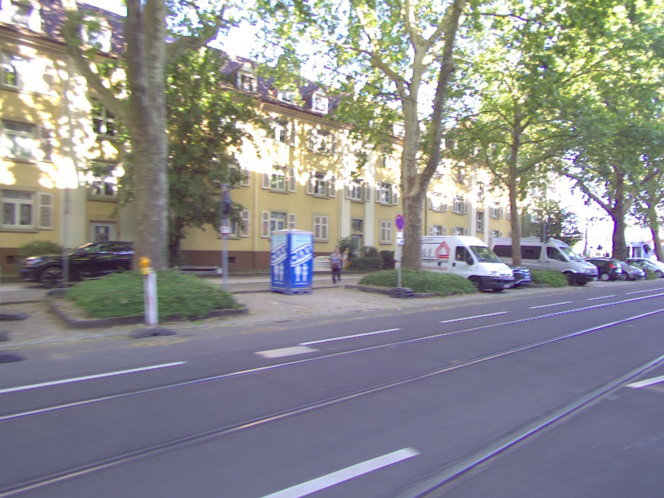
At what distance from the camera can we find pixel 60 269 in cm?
1376

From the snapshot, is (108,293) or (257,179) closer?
(108,293)

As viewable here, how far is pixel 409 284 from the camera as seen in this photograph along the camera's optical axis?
15976 mm

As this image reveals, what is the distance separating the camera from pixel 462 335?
25.7ft

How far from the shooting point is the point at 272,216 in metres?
27.1

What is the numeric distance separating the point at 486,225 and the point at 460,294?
98.4ft

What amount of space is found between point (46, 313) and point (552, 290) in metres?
18.2

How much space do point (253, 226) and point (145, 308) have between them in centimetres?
1770

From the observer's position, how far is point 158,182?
10.4 meters

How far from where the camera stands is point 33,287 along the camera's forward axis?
13.6 metres

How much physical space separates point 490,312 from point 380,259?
16.8m

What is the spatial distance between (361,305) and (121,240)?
1409 cm

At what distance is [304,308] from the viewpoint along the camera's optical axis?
38.8 feet

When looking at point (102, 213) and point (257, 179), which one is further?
point (257, 179)

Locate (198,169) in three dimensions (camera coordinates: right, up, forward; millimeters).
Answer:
(-6414, 3682, 20177)

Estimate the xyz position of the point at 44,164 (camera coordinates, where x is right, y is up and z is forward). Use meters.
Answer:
(-13.01, 3.66, 18.70)

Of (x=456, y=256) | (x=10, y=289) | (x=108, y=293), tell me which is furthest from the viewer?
(x=456, y=256)

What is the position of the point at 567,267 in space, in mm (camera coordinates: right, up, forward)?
(13079, -1013, 24048)

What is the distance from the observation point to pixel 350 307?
12.1 meters

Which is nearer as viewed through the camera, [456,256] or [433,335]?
[433,335]

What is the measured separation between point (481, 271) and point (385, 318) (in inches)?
363

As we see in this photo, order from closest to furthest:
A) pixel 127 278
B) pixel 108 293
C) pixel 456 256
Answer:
1. pixel 108 293
2. pixel 127 278
3. pixel 456 256

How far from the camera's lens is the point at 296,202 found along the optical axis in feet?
92.3
